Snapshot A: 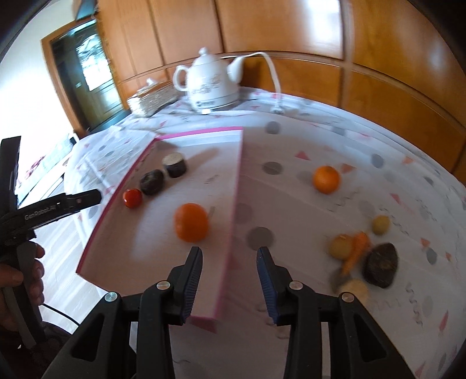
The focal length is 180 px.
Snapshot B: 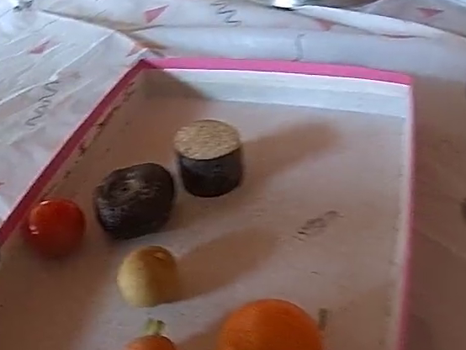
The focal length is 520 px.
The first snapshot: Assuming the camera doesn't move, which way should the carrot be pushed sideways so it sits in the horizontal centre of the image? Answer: left
